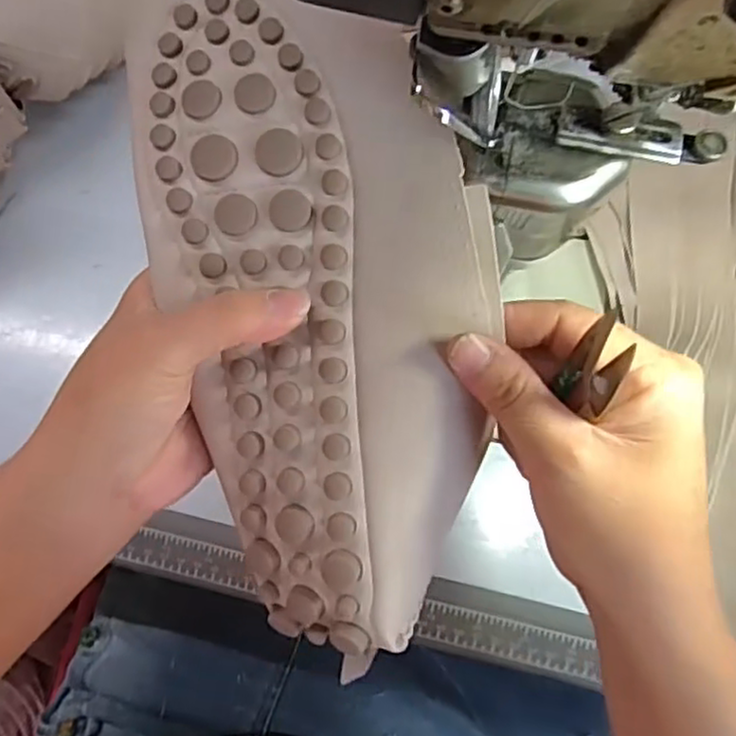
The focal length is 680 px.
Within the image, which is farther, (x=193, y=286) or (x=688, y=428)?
(x=193, y=286)

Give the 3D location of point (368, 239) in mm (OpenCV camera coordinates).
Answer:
(0, -46, 239)

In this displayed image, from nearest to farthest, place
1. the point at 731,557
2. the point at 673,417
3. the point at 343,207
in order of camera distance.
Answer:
the point at 673,417, the point at 343,207, the point at 731,557

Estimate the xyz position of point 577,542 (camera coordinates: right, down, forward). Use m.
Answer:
(0.064, 0.054, 0.223)

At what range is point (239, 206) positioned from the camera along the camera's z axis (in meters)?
0.239

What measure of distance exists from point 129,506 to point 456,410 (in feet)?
0.395

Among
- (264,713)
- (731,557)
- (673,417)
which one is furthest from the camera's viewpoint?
(264,713)

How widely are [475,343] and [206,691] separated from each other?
36.0cm

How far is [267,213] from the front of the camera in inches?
9.43

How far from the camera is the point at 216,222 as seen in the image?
23.9 cm

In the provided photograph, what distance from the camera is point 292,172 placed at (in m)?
0.241

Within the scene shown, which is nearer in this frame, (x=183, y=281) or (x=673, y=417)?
(x=673, y=417)

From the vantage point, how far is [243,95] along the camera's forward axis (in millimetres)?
242

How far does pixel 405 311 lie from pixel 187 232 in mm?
83

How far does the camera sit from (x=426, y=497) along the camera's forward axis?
23.9cm

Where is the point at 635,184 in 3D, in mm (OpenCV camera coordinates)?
(161, -113, 425)

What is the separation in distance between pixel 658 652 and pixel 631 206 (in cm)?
27.7

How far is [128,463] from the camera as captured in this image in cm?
23.0

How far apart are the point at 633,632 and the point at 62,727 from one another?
1.377 ft

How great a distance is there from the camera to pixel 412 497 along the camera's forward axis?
0.237 metres

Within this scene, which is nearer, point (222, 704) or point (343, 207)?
point (343, 207)

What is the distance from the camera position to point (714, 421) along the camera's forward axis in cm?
38.3

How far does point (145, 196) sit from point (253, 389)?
83 mm
